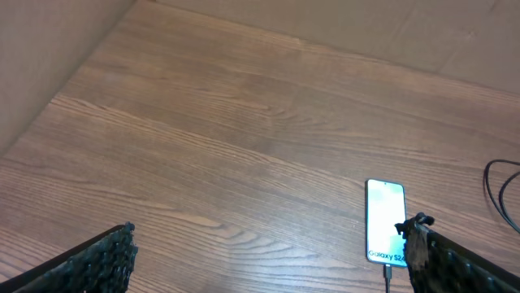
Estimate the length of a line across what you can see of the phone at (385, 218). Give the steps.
Physical span ≈ 15.7 cm
Edge pixels: (385, 181), (386, 263)
Span in the image = sqrt((386 - 385)^2 + (263 - 181)^2) = 82 px
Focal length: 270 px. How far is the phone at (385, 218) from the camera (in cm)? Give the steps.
Depth = focal length * physical span / span in the image = 270 * 15.7 / 82 = 51.7 cm
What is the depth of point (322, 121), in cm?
60.5
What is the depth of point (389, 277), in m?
0.459
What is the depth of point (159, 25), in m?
0.717
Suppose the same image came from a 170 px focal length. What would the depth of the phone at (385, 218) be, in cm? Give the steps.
Depth = focal length * physical span / span in the image = 170 * 15.7 / 82 = 32.5 cm
